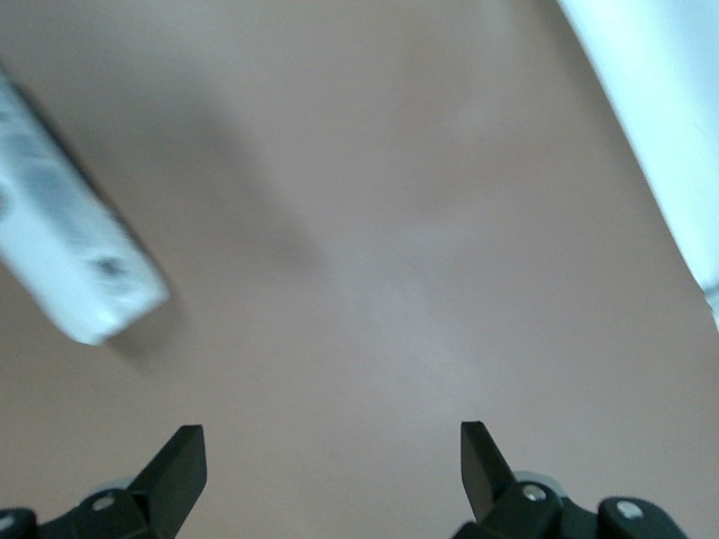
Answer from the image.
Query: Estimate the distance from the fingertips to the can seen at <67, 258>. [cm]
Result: 24.1
